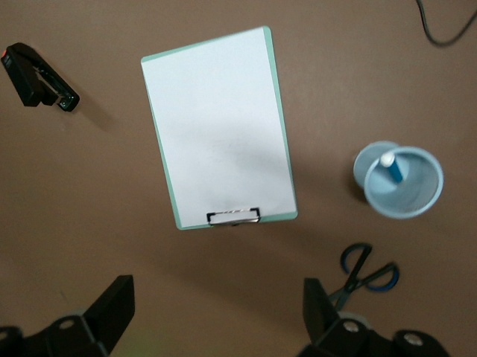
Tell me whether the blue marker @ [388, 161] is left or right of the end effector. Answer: Right
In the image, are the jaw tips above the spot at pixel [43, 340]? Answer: Yes
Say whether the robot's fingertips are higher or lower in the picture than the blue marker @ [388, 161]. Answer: Lower
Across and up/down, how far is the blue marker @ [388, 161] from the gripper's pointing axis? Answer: 18 centimeters right; 6 centimeters up
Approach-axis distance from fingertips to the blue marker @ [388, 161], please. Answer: Around 18 centimeters
